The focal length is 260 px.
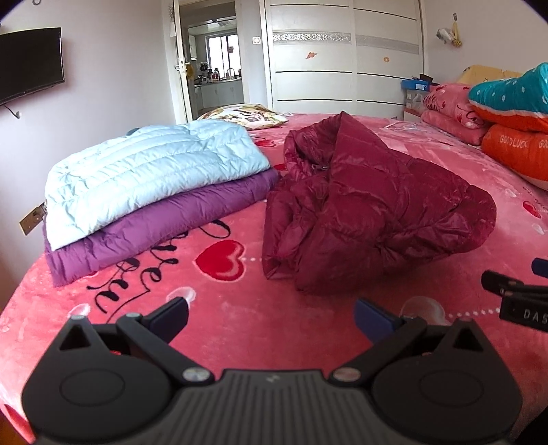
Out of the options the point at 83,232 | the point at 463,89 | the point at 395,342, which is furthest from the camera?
the point at 463,89

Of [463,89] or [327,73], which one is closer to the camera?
[463,89]

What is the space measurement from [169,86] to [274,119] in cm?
213.0

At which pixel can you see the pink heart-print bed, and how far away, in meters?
(239, 318), 0.273 meters

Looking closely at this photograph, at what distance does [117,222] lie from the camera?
37.2 cm

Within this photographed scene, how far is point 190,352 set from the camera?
9.32 inches

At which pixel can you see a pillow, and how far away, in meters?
(246, 114), 1.051 meters

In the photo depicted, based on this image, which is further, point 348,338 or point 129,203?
point 129,203

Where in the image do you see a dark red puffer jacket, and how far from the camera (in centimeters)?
(370, 212), 25.3 centimeters

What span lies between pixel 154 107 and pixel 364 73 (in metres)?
2.139

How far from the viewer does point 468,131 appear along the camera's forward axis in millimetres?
916

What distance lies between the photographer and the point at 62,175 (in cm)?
35.3

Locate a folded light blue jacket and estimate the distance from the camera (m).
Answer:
(151, 171), 0.369 m

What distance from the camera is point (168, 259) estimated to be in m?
0.366

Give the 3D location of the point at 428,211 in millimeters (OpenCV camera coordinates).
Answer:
(195, -37, 274)

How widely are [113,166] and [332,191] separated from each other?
356mm

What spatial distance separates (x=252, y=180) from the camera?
0.470m

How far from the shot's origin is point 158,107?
7.358 ft

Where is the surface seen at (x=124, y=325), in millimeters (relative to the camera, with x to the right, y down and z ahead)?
(-56, 32, 82)

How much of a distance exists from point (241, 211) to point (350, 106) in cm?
234.9

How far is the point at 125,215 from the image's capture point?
37.6cm
